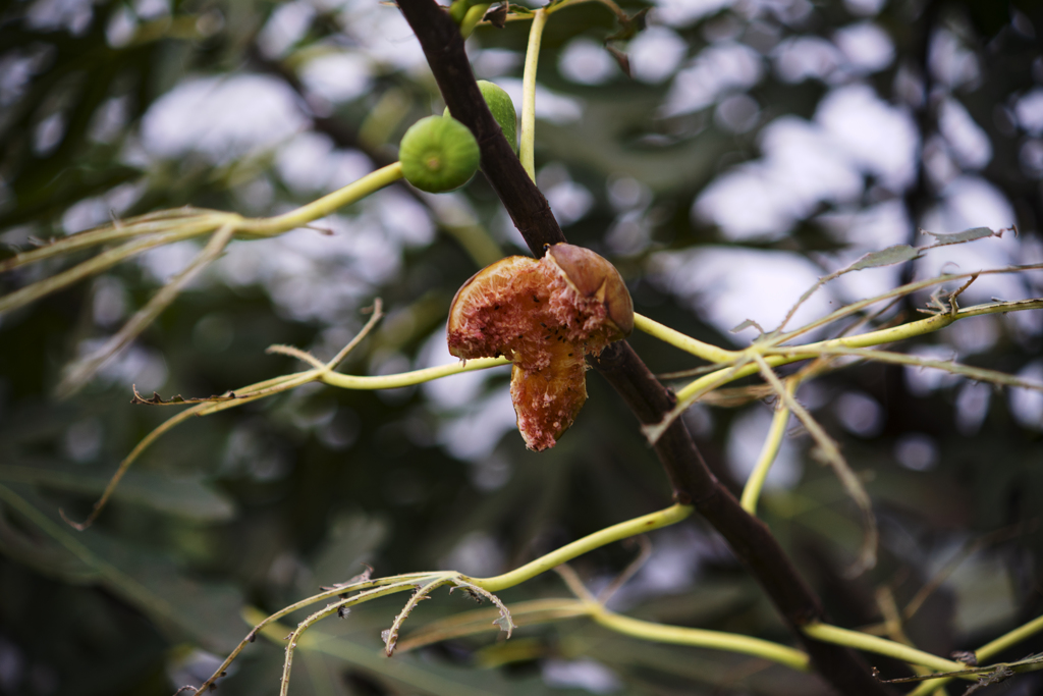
Prompt: Would you say the green stem near [585, 547] or the split open fig near [544, 330] is farther from the camera?
Response: green stem

Prompt: How far is the split open fig near [544, 330] from the green stem near [585, 547] in inches? Round it. Just the number.
Response: 3

Prompt: Does the green fig fruit near [438, 155] surpass 0.41 in in width? Write 1 for yes and 0 for no.
Response: 1

Prompt: For the split open fig near [544, 330], is its width over 4 in? Write 1 for yes and 0 for no.
Response: 0

Prompt: Need the green stem near [585, 547]'s length. [inches] Round it. Just the number.
Response: 3

Prompt: The green fig fruit near [438, 155] — depth in inches? Round it. Just the number.
Response: 9

